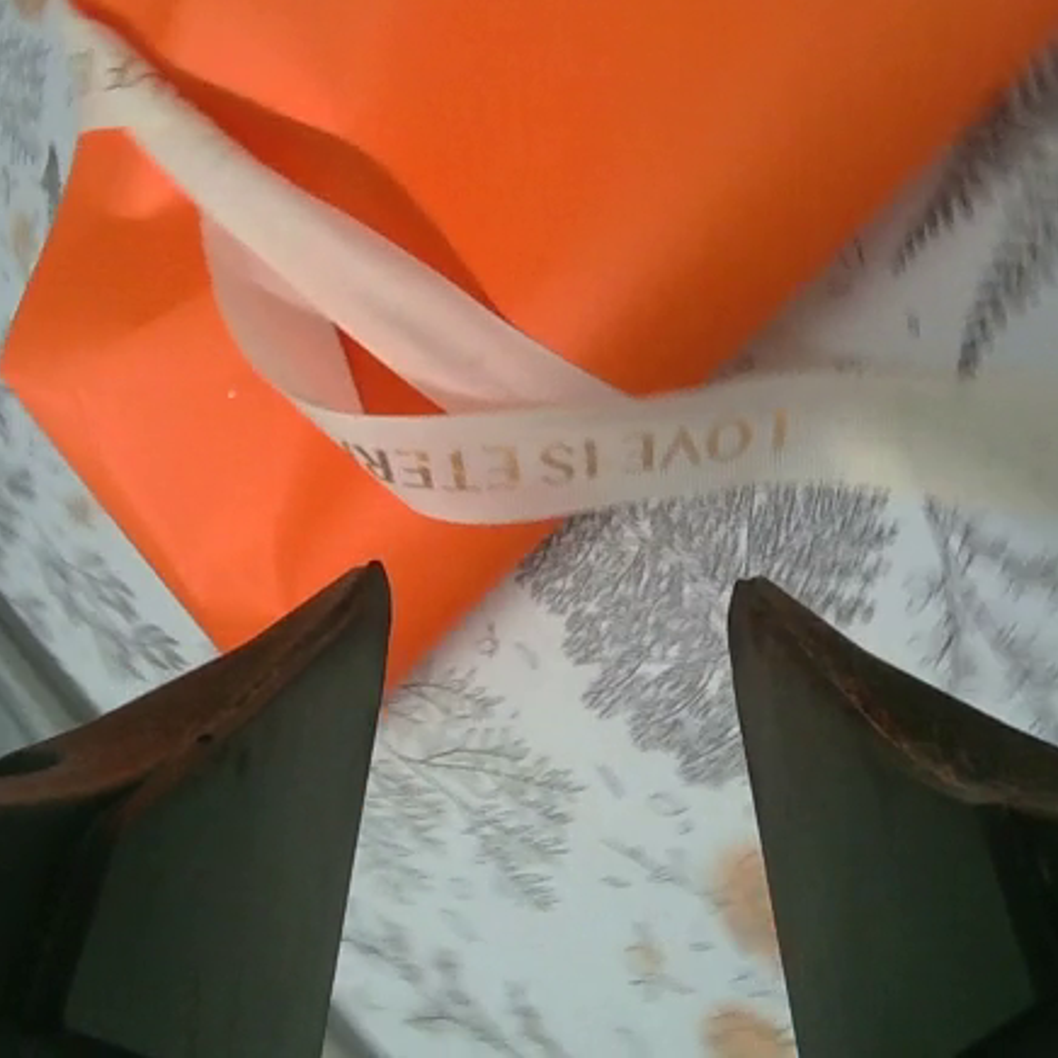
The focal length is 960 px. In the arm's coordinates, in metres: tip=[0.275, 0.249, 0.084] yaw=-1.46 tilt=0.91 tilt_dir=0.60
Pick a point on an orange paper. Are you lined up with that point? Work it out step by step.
Orange paper: at (624, 110)
Going straight down, the gripper lands at: (725, 532)
Offset right in the image ≈ 0.000 m
Offset up in the image ≈ 0.079 m
Image right, in the arm's axes = (cos(yaw), sin(yaw)) = (cos(-1.46), sin(-1.46)) = (0.111, -0.994)
Image up, in the arm's axes = (-sin(yaw), cos(yaw)) = (0.994, 0.111)
Move = offset right × image right + offset up × image up = 0.000 × (0.111, -0.994) + 0.079 × (0.994, 0.111) = (0.079, 0.009) m
Goal = tip + move = (0.275, 0.249) + (0.079, 0.009) = (0.354, 0.258) m
Distance to move = √(0.079² + 0.009²) = 0.080 m
Lined up (within 0.02 m)? 0.080 ≥ 0.02, so no
